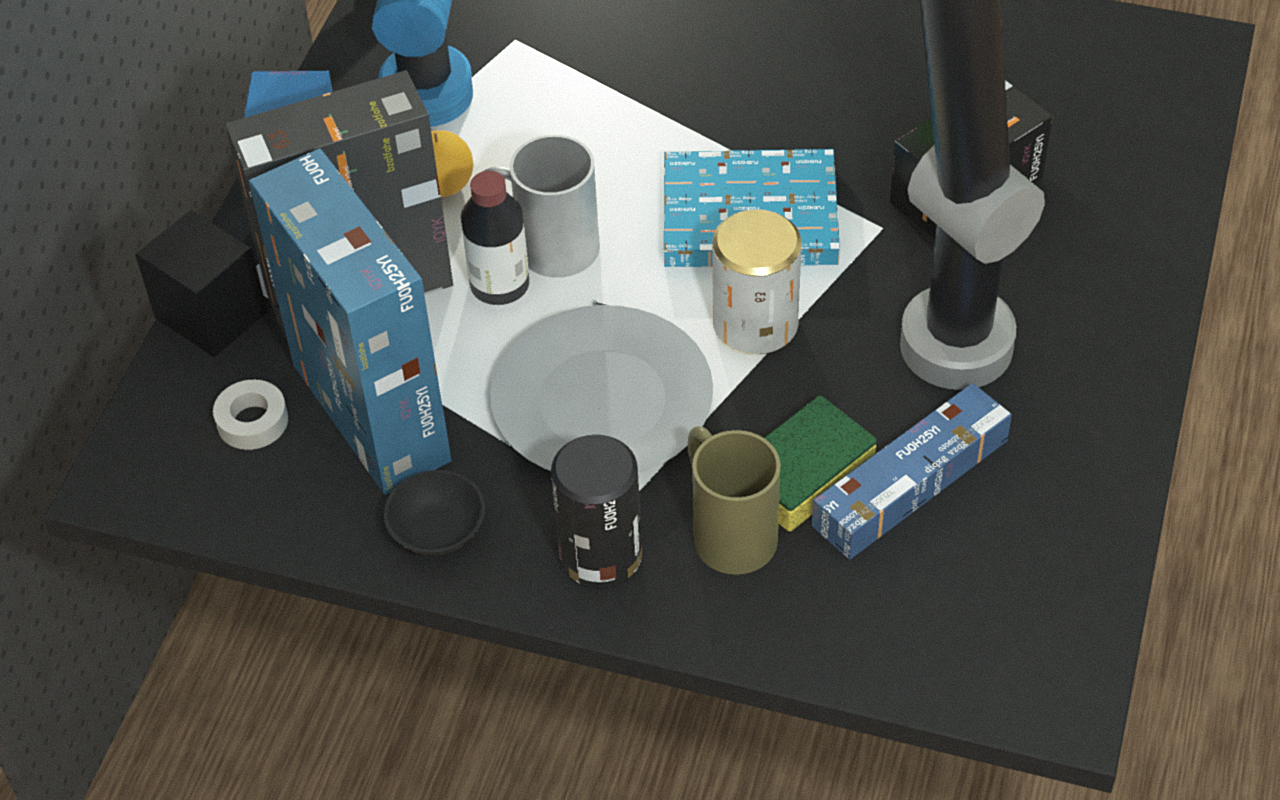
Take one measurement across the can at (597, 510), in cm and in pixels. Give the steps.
Actual size ~ 6.4 cm
Edges: (555, 514), (639, 508)
Apparent size = sqrt((639 - 555)**2 + (514 - 508)**2) = 84 px
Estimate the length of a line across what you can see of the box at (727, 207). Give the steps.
Actual size ~ 15.4 cm
Edges: (664, 209), (836, 206)
Apparent size = sqrt((836 - 664)**2 + (209 - 206)**2) = 172 px
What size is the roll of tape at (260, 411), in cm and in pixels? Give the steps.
Actual size ~ 5.9 cm
Edges: (216, 423), (285, 405)
Apparent size = sqrt((285 - 216)**2 + (423 - 405)**2) = 71 px
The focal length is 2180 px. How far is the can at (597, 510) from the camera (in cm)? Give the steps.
Depth = focal length * actual size / apparent size = 2180 * 6.4 / 84 = 166.1 cm
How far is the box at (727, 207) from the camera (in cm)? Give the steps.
Depth = focal length * actual size / apparent size = 2180 * 15.4 / 172 = 195.2 cm
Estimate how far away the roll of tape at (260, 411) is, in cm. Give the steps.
Depth = focal length * actual size / apparent size = 2180 * 5.9 / 71 = 181.2 cm
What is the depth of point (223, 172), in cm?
237.7
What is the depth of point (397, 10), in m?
1.954
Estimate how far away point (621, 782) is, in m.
2.359
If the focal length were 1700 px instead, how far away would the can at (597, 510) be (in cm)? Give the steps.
Depth = focal length * actual size / apparent size = 1700 * 6.4 / 84 = 129.5 cm
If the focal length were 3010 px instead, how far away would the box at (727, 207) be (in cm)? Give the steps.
Depth = focal length * actual size / apparent size = 3010 * 15.4 / 172 = 269.5 cm
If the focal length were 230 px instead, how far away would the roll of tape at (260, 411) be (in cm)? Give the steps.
Depth = focal length * actual size / apparent size = 230 * 5.9 / 71 = 19.1 cm
